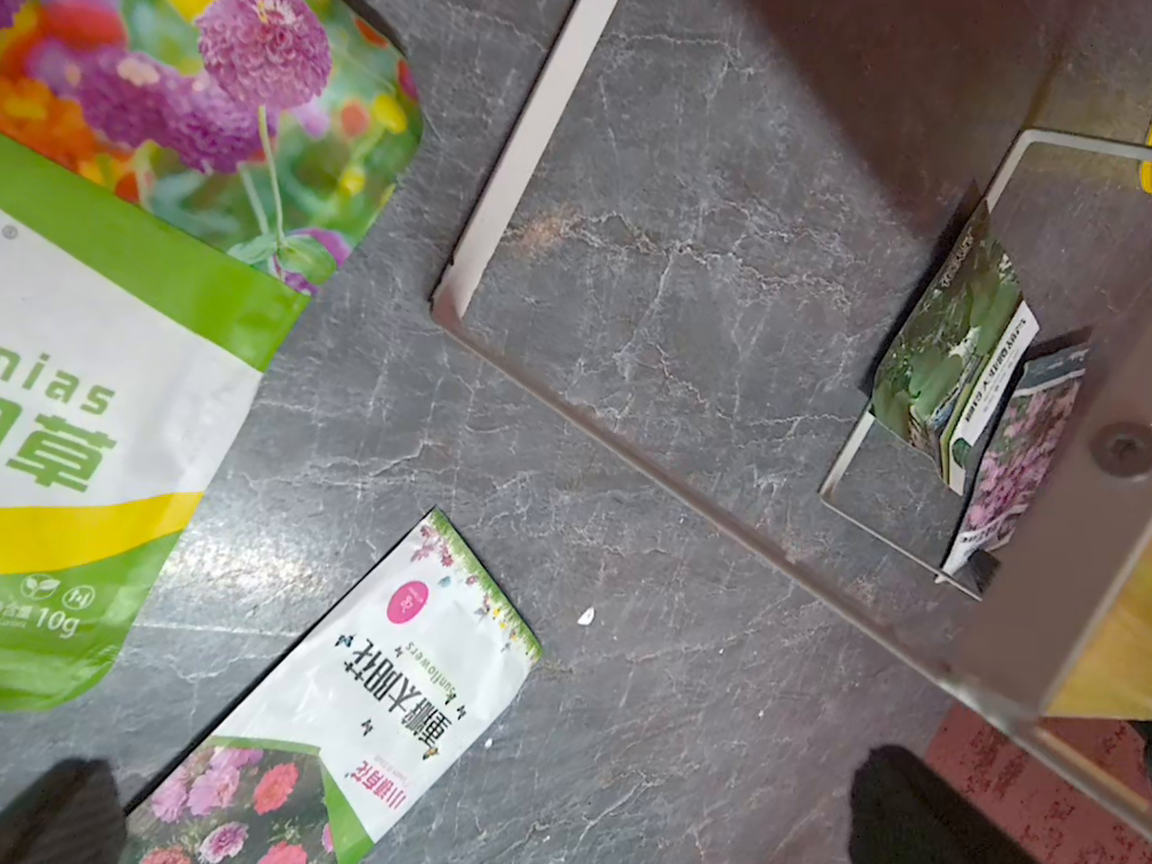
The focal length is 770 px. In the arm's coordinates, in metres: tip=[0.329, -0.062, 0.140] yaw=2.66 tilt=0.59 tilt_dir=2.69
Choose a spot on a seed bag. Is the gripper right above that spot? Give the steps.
Seed bag: pixel (251, 832)
Where the gripper would land: (202, 387)
Error right in the image ≈ -0.009 m (as if seen from straight overhead; perspective puts the point's pixel right of the landing spot)
Error up in the image ≈ -0.156 m
Image right, in the arm's axes = (cos(yaw), sin(yaw)) = (cos(2.66), sin(2.66)) = (-0.886, 0.463)
Image up, in the arm's axes = (-sin(yaw), cos(yaw)) = (-0.463, -0.886)
Move = error right × image right + error up × image up = -0.009 × (-0.886, 0.463) + (-0.156) × (-0.463, -0.886) = (0.080, 0.134) m
New position = tip + move = (0.329, -0.062) + (0.080, 0.134) = (0.409, 0.072) m
Length of the move = √(0.080² + 0.134²) = 0.156 m
Lined up (within 0.02 m)? 0.156 ≥ 0.02, so no
